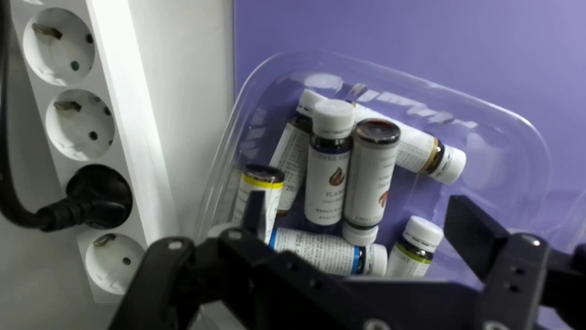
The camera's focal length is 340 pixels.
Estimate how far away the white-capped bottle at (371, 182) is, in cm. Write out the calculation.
Physical size ~ 2.3 cm
Opposite edges: (348, 178), (389, 186)
Size in pixels = sqrt((389 - 348)**2 + (186 - 178)**2) = 42 px
Distance from the camera = focal length * physical size / size in pixels = 340 * 2.3 / 42 = 18.6 cm
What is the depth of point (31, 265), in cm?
25.4
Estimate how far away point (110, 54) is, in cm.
18.7
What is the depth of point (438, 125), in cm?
21.2
